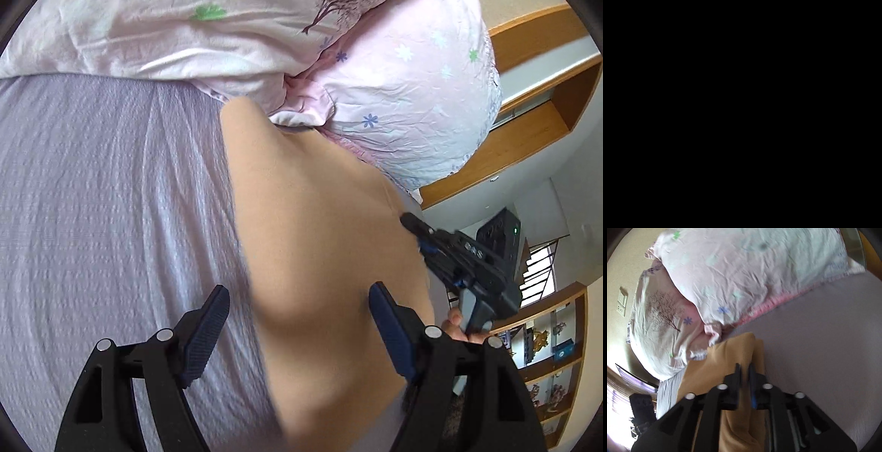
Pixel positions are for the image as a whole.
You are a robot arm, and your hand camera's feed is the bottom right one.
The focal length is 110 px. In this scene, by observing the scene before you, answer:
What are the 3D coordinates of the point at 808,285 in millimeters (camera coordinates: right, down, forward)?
(137, -116, 171)

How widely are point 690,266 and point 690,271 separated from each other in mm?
10

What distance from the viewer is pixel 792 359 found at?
144 millimetres

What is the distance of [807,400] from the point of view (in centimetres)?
5.8

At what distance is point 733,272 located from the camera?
5.64 inches

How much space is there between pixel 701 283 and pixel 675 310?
132 millimetres

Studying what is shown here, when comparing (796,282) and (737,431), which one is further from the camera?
(796,282)

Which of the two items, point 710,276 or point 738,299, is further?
point 738,299

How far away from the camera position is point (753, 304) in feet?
0.679

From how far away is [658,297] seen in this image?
0.196 m

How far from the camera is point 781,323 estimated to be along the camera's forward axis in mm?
192

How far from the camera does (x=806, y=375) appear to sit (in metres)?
0.120

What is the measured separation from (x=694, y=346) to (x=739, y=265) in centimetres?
23.9

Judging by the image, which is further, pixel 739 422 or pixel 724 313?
pixel 724 313

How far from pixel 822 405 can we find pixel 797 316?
0.156 meters

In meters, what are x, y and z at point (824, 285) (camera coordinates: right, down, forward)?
(0.180, -0.122, 0.162)

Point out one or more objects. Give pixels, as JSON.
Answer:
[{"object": "cloth", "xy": [717, 364]}]

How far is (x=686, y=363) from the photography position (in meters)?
0.319
